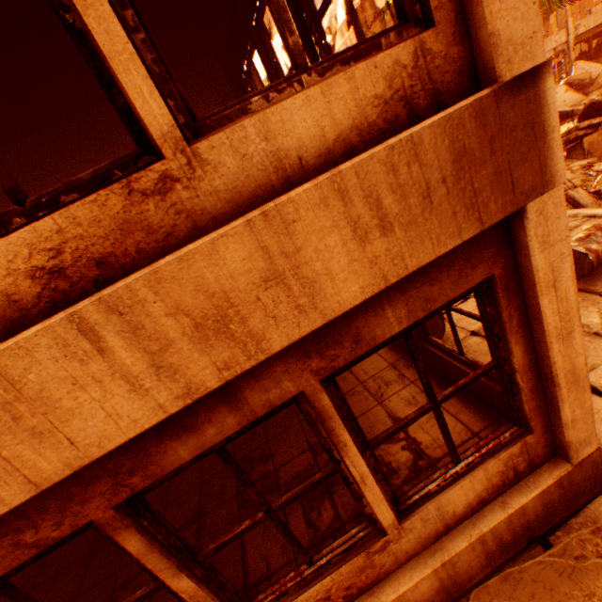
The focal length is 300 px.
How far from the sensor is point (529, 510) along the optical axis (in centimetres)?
262

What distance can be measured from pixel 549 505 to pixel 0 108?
25.9ft

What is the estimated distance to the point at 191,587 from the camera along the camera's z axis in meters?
2.01

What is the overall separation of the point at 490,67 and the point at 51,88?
557 cm

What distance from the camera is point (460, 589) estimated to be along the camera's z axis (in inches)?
104

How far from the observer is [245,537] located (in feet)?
11.1

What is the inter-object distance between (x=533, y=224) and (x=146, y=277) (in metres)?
2.20

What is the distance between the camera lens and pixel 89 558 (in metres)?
4.12

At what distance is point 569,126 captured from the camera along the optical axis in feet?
47.0

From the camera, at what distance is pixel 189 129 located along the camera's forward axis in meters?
1.40

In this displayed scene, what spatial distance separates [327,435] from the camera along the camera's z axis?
2006 millimetres

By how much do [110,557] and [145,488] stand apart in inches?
139

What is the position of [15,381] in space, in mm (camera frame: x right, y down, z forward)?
(-1233, 347, 1300)

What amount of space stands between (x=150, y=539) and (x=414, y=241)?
2366 millimetres

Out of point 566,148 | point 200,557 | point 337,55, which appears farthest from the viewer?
point 566,148

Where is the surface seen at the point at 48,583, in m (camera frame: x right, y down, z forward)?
(-3.41, 3.81, 4.06)

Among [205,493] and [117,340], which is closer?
[117,340]

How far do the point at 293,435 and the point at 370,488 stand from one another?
2313mm

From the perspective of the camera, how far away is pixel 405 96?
1566mm

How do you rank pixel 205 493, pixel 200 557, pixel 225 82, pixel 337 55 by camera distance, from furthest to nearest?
pixel 225 82, pixel 205 493, pixel 200 557, pixel 337 55

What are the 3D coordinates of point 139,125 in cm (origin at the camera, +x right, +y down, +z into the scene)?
(-72, -78, 134)

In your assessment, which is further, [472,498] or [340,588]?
[472,498]

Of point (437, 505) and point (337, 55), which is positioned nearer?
point (337, 55)
